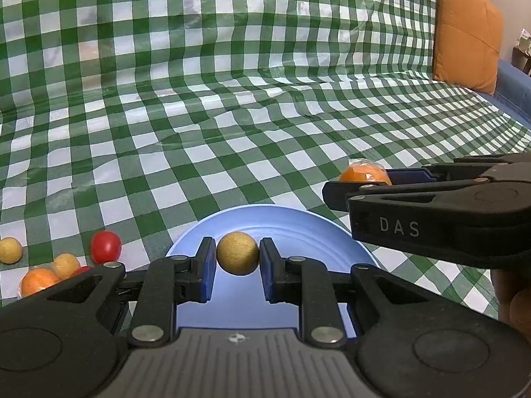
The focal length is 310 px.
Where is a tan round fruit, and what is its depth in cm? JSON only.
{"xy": [237, 251], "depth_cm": 13.4}
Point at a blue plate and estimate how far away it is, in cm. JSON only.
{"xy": [237, 305], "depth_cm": 24.2}
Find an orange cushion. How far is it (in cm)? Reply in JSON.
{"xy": [469, 24], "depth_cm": 78.9}
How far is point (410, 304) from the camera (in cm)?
6.5
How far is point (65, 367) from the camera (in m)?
0.043
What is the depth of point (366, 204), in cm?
12.1
